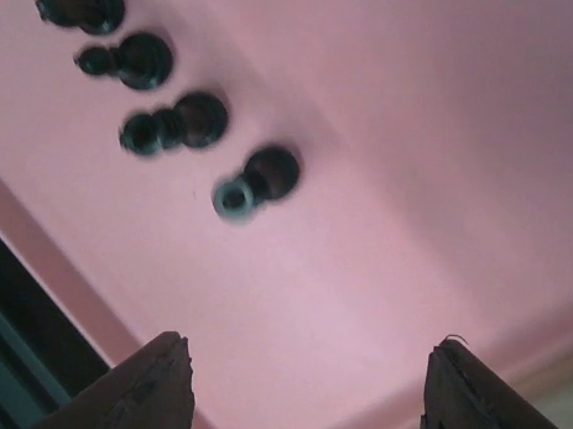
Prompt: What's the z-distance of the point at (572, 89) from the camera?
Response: 13.0 cm.

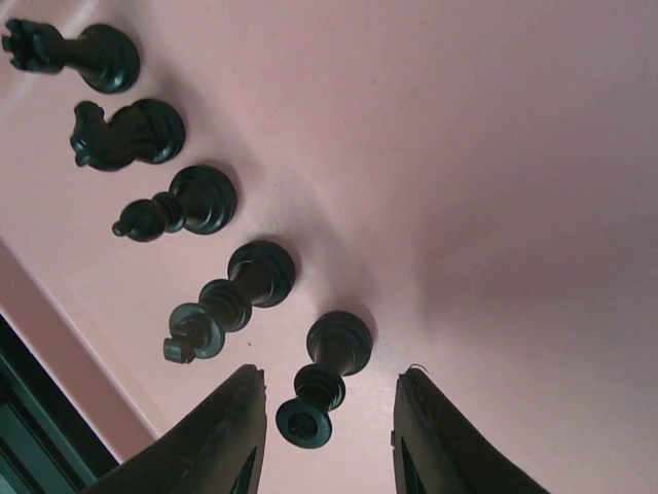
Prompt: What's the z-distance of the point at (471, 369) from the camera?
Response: 11.1 cm.

